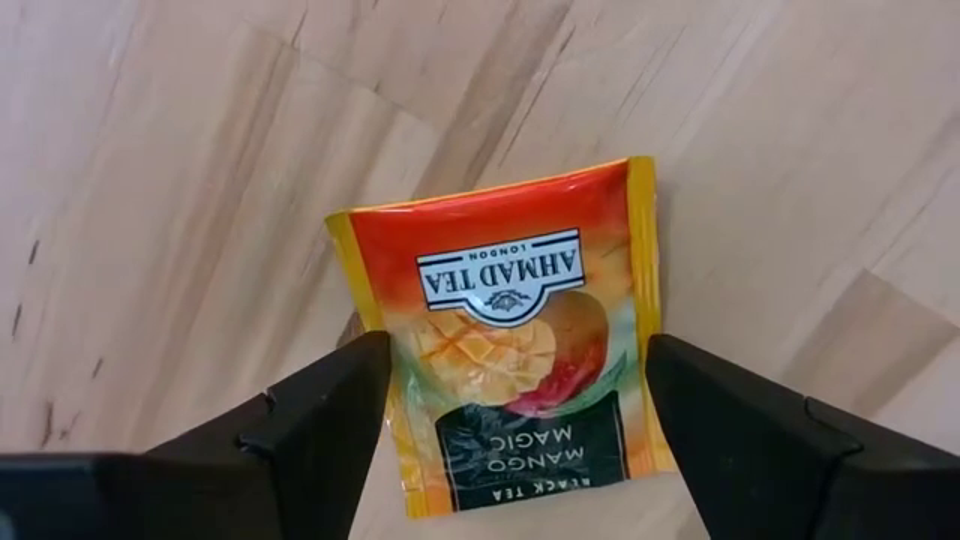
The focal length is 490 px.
(1) From what the wrist cam shows, up or down to be dead-on the small orange foil tea sachet @ 501,275?
Solution: Needs to go up.
(2) Find the depth of the small orange foil tea sachet @ 501,275. Roughly is fine.
Solution: Approximately 9 cm.
